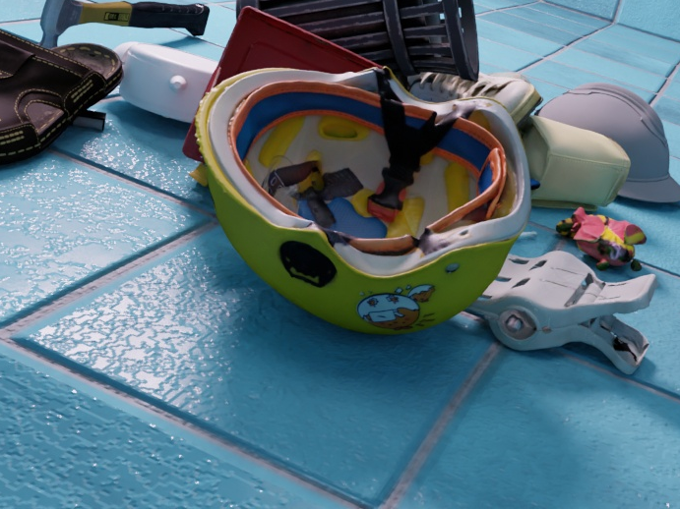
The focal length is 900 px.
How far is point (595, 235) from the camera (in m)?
0.88
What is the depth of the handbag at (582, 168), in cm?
102.7
